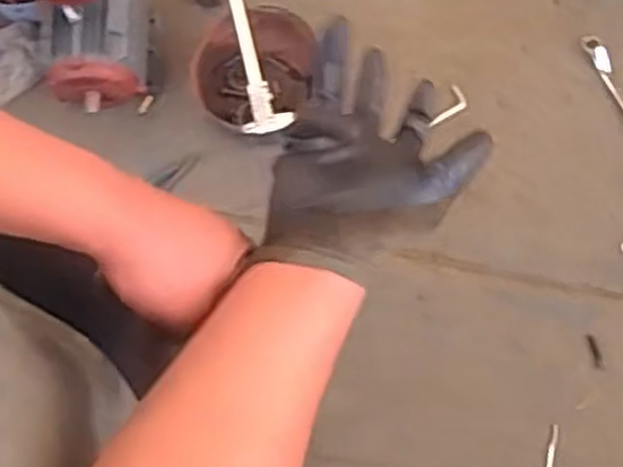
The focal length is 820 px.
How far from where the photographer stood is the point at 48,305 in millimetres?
669

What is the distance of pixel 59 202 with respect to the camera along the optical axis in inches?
18.15

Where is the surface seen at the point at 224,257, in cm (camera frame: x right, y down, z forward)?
(-5.1, 1.3, 50.7)

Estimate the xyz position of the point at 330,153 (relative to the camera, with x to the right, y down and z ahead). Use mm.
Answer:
(14, -53, 533)

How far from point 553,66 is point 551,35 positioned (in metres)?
0.06

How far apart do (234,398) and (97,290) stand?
273 mm

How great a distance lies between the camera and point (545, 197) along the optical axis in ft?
4.86

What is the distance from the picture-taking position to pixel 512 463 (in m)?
1.41

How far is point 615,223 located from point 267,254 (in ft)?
3.67

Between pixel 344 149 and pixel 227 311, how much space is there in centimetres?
13.1

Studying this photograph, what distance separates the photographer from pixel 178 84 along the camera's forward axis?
1.55 metres

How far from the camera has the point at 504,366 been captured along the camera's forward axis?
1.40 metres

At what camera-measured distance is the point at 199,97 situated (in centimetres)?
154.8

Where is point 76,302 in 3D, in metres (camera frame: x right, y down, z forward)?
(-0.181, 0.052, 0.673)

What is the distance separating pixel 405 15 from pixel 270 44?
27.1cm

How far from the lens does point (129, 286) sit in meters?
0.49

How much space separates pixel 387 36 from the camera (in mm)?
1570
